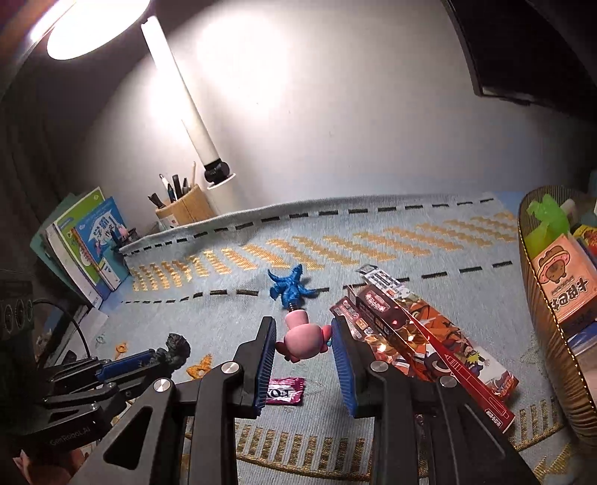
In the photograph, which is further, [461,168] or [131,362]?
[461,168]

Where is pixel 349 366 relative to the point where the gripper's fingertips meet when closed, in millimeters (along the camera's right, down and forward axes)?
(17, 2, -50)

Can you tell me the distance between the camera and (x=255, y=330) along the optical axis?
0.717 ft

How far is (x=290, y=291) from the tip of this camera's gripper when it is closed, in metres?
0.097

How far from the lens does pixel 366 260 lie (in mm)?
243

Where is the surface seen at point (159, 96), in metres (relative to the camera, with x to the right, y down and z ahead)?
(-0.256, -0.302, 0.271)

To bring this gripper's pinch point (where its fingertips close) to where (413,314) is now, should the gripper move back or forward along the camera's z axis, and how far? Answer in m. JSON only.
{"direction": "forward", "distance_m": 0.023}

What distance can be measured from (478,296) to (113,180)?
71.8cm

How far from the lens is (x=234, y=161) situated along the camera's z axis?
33.3 cm

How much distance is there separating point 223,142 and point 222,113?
0.050 m

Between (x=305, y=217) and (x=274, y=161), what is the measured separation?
0.105 metres

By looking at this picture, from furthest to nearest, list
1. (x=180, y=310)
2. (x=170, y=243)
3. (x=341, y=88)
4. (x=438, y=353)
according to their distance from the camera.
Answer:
(x=170, y=243)
(x=180, y=310)
(x=341, y=88)
(x=438, y=353)

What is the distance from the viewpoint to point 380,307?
0.168 m

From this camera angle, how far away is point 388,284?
0.600ft

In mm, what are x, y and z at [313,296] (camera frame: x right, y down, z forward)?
(13, 32, 229)

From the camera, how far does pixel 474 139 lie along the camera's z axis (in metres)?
0.222

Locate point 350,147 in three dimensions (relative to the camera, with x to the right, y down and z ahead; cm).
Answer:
(6.9, -16.3, 28.6)

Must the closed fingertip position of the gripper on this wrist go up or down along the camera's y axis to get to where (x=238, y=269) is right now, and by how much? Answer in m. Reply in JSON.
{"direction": "up", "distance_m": 0.030}

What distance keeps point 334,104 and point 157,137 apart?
1.068ft

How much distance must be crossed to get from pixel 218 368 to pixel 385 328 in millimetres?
122

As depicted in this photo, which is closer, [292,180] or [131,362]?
[131,362]

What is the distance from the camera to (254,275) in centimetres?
26.3

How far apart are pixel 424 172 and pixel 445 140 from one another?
6.0 centimetres

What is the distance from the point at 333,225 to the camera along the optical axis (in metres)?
0.300

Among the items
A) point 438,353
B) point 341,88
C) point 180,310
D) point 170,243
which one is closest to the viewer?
point 438,353

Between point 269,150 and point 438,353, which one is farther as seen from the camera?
point 269,150

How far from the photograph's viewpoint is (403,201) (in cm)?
28.4
